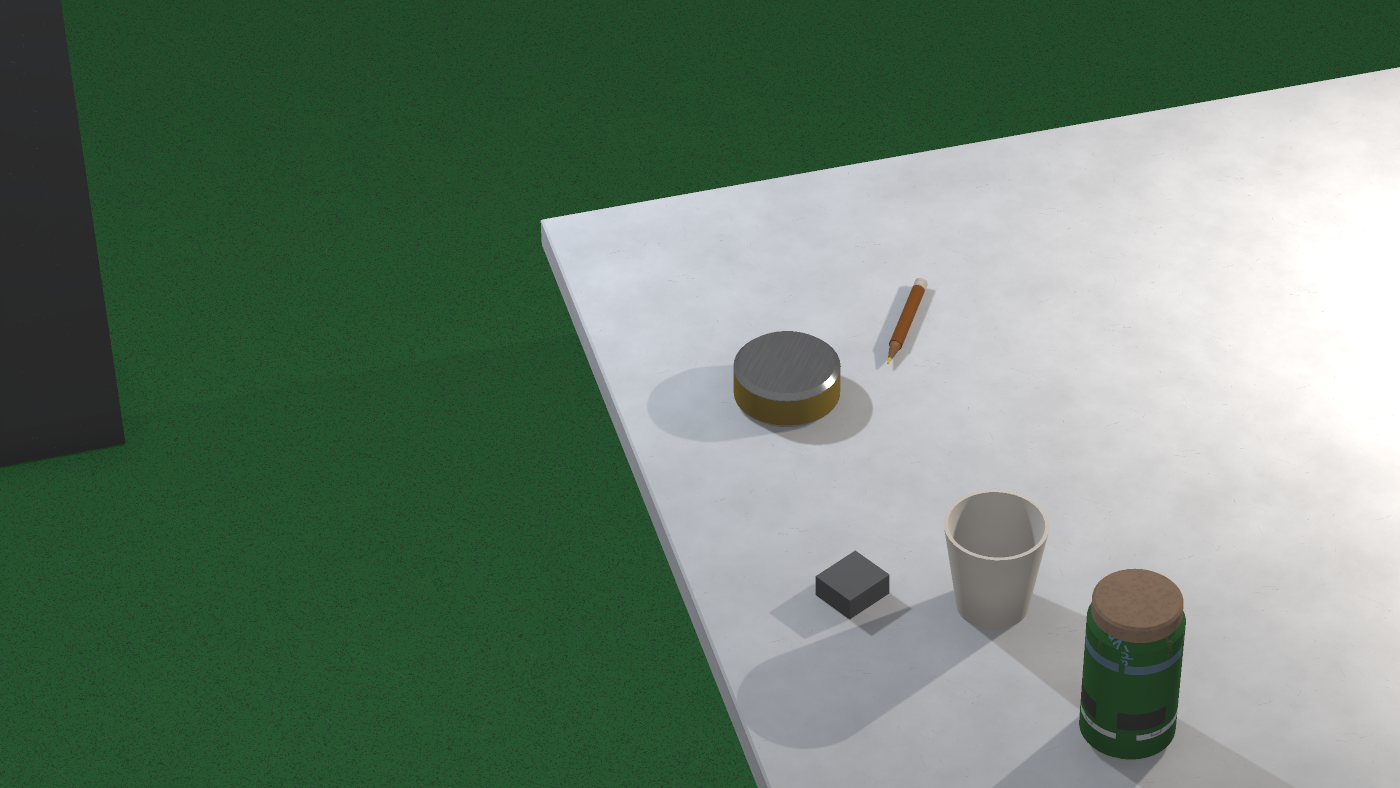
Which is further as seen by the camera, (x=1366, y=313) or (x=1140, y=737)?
(x=1366, y=313)

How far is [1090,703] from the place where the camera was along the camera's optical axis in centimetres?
271.3

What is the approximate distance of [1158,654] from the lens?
2.66 metres

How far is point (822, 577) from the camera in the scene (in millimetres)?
2855

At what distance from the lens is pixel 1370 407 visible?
9.925 ft

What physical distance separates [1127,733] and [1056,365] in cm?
44.7

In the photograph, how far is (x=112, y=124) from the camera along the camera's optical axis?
4.54 m

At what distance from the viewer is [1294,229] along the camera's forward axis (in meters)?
3.20

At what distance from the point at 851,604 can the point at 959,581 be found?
0.08 meters

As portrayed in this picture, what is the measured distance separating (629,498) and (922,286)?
0.94 metres

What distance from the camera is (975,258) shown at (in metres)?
3.18

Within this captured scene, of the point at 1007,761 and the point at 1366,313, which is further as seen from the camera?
the point at 1366,313

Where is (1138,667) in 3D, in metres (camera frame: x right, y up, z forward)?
(0.306, -0.191, 2.666)

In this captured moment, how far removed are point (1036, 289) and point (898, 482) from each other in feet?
0.88

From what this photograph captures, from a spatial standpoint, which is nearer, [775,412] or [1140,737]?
[1140,737]

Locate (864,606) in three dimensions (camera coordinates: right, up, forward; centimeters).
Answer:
(12.3, -15.9, 285.3)

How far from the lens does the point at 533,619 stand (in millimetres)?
3882

